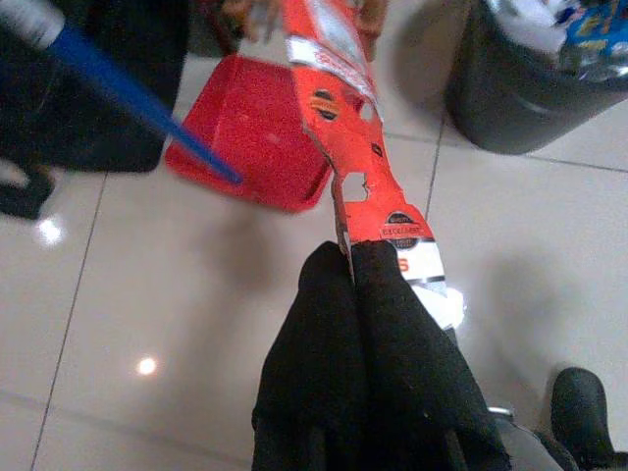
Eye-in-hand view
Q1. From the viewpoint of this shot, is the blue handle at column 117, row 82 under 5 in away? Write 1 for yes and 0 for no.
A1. 0

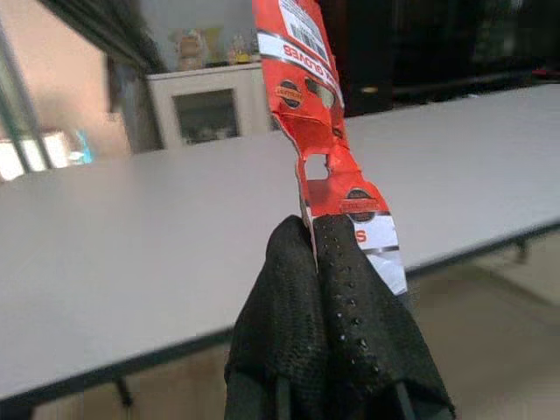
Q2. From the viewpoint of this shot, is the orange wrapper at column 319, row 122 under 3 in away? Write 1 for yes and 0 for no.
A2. 0

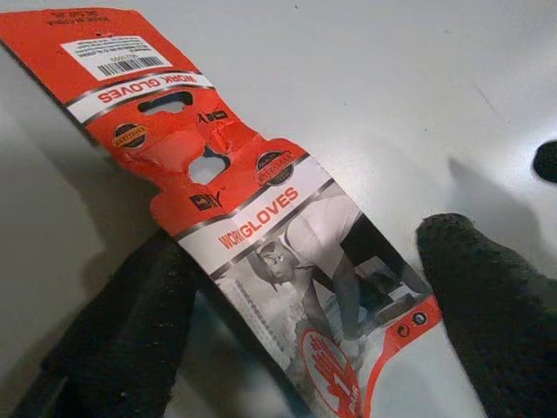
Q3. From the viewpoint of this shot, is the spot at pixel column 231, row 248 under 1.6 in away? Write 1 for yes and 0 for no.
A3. 0

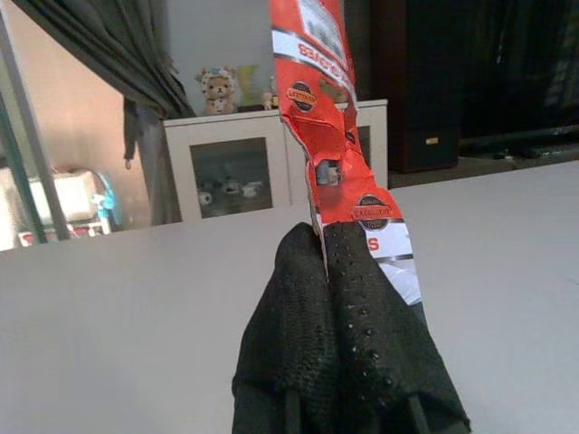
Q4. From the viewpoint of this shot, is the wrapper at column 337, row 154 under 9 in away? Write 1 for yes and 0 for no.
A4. 1

